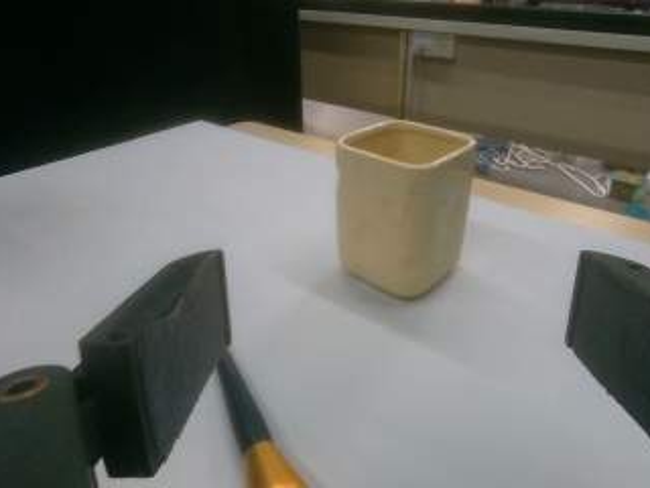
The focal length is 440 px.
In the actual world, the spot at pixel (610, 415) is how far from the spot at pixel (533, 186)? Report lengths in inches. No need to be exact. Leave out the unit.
78
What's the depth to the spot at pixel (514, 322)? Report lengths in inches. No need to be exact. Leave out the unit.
12
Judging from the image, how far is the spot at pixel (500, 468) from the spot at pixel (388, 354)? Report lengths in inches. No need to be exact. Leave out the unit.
4
